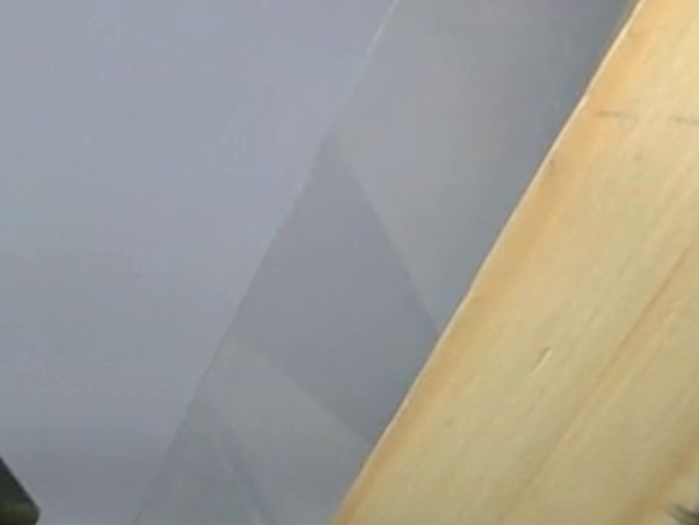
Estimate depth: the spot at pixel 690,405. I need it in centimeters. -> Roughly 8.3 centimeters from the viewpoint.
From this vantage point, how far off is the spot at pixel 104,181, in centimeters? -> The spot at pixel 104,181 sits about 72.9 centimeters away.
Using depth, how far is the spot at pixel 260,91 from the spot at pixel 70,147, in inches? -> Roughly 5.1 inches.
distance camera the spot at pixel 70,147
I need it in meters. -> 0.719 meters from the camera.
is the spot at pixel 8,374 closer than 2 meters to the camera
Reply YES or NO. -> YES
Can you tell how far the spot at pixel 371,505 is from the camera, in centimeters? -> Approximately 10.3 centimeters.
